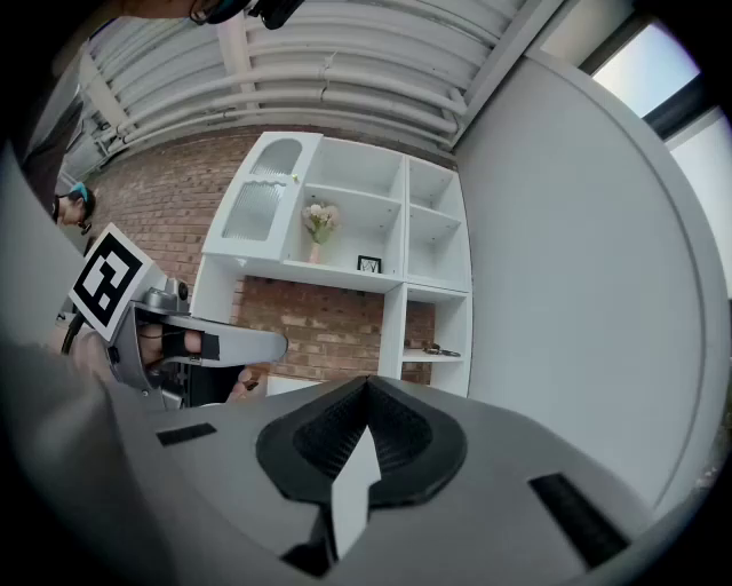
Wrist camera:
checking depth order, pixel (264, 175) or pixel (305, 305) nearer the camera? -> pixel (264, 175)
How far do you reckon pixel (264, 175) is from pixel (419, 176)? [cm] Number only. -> 73.9
distance from camera to pixel (499, 314)? [cm] Number only. -> 77.0
Could you figure out which of pixel (227, 298) and pixel (419, 176) is farther away? -> pixel (419, 176)
Pixel (444, 224) — depth? [cm] Number only. -> 72.9
Find the distance between pixel (486, 236) and pixel (444, 224). [cm] Number only. -> 41.4
depth from camera for pixel (486, 236)
[cm] Number only. -> 90.8
Distance, pixel (305, 305) to pixel (499, 314)? [cm] Number only. -> 98.3
